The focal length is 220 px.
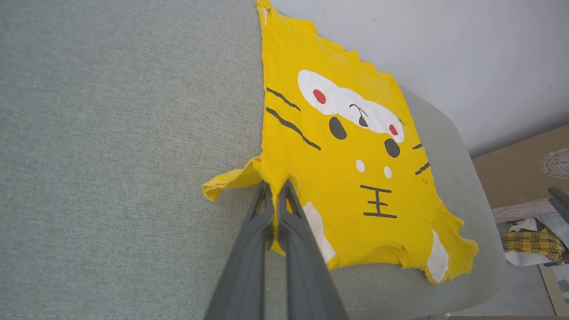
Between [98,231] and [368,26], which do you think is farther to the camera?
[368,26]

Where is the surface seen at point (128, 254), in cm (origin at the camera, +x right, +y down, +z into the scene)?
(-12.2, 7.8, 16.8)

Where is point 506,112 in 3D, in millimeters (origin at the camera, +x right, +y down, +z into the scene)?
(855, -166, 810)

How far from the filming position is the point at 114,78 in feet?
0.64

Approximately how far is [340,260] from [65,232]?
24.0cm

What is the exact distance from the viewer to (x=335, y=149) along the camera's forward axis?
0.961 ft

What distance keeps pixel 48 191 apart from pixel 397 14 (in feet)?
2.29

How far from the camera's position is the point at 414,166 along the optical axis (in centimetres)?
38.1

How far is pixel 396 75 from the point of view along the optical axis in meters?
0.69

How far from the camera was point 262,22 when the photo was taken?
33.7cm

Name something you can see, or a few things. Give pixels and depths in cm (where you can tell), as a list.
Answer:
- garment (356, 146): 31.8 cm
- cardboard box (520, 169): 84.8 cm
- plaid cloth (531, 242)

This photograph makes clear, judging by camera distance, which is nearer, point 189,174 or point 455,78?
point 189,174

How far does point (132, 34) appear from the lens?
220 mm

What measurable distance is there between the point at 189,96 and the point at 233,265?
20.0cm

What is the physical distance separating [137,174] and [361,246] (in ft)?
0.80

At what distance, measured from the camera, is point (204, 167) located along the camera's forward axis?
208 millimetres

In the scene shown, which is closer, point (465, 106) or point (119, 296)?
point (119, 296)

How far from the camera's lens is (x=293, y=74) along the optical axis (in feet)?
1.02
